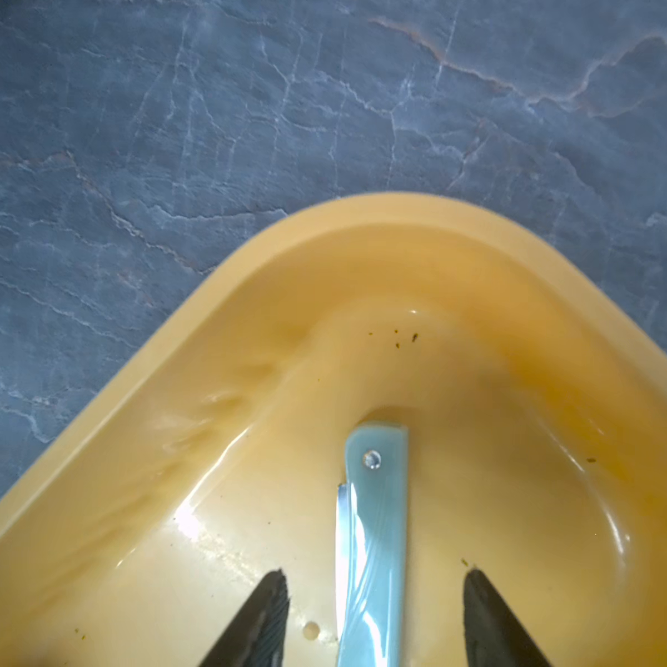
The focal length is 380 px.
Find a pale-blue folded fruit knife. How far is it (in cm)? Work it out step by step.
Position in the image: (375, 549)
Edges: (337, 544), (406, 545)
Apparent span = √((406 − 337)² + (545 − 544)²) = 69 px
Physical span ≈ 2.3 cm
Distance = focal length × physical span ÷ apparent span = 380 × 2.3 ÷ 69 = 12.7 cm
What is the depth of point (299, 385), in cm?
13.6
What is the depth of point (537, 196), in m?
0.14
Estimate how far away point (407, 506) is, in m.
0.13
